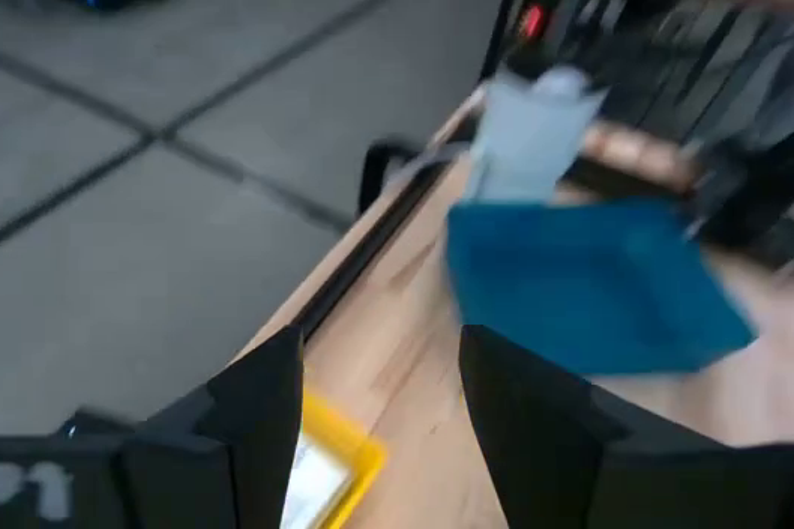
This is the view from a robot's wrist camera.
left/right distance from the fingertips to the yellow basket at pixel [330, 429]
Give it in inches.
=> Left: 0.8 inches.
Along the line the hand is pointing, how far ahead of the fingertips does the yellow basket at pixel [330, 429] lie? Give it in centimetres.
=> 21.3 centimetres.
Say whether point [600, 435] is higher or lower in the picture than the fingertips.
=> Lower.
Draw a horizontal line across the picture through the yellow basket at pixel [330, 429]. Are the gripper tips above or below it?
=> Above.
